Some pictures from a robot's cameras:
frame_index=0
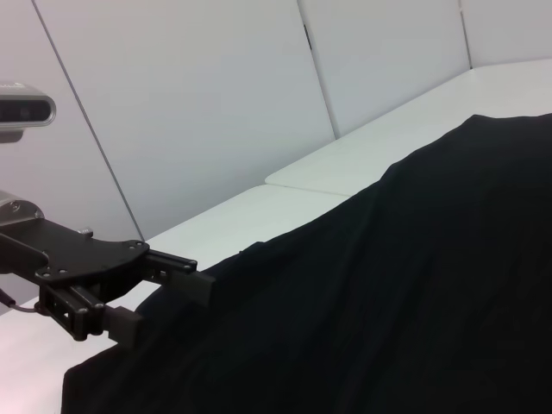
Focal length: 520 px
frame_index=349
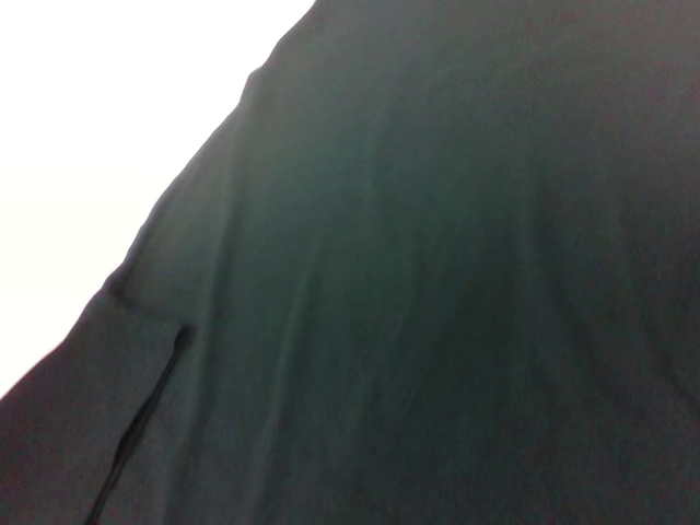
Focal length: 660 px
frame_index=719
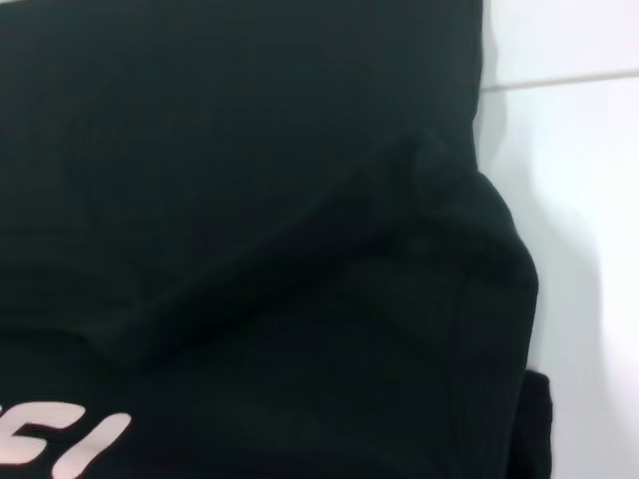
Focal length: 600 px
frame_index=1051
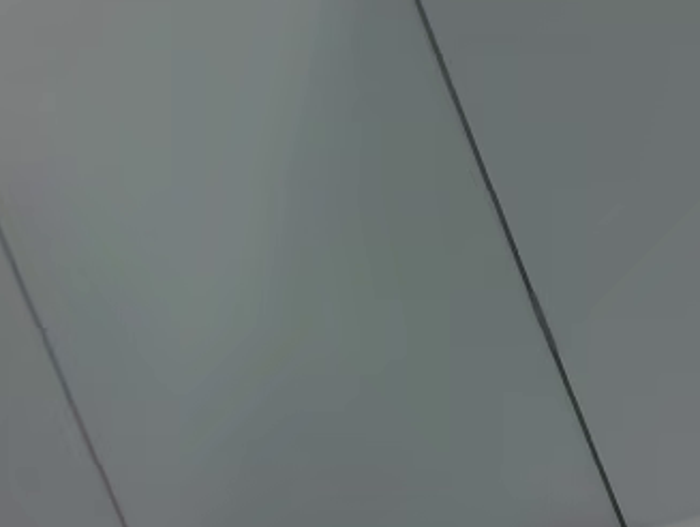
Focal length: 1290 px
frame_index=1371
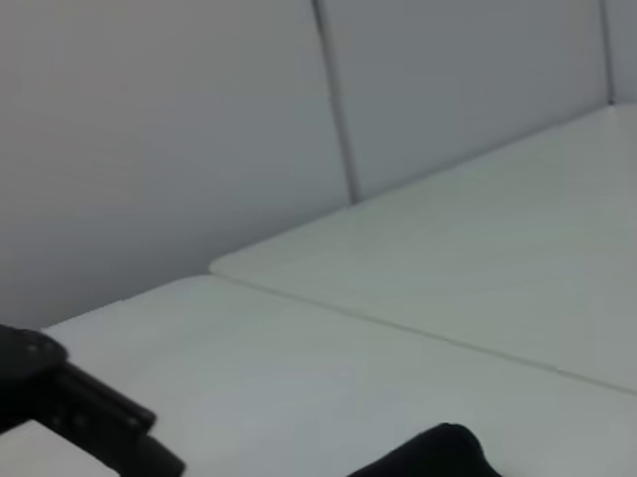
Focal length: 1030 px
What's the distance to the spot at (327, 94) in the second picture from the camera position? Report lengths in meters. Looking through the camera, the spot at (327, 94) in the second picture is about 0.562 m away.
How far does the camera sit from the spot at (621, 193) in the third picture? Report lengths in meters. The distance from the camera to the spot at (621, 193) in the third picture comes out to 0.261 m.
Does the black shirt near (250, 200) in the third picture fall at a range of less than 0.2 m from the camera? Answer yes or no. no
